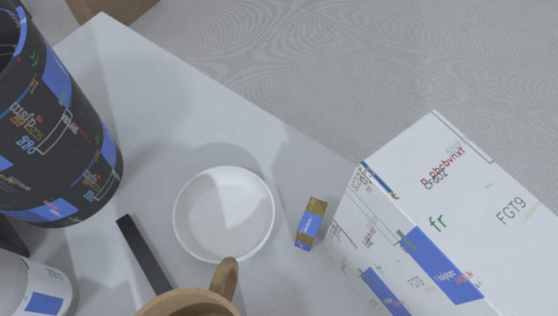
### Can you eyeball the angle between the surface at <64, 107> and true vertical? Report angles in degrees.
approx. 1 deg

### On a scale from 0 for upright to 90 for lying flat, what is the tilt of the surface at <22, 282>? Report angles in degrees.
approx. 0 deg

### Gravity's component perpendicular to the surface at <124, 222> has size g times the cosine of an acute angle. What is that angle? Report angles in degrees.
approx. 0 deg

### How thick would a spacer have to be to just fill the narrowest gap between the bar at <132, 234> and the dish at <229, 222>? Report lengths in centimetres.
approx. 3 cm

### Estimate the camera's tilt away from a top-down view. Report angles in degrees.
approx. 27 deg

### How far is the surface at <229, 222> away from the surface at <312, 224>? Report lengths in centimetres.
approx. 10 cm

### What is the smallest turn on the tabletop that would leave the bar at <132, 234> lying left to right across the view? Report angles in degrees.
approx. 54 deg

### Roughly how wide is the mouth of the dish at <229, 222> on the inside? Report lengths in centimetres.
approx. 10 cm

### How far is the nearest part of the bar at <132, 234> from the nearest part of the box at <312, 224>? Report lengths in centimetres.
approx. 12 cm

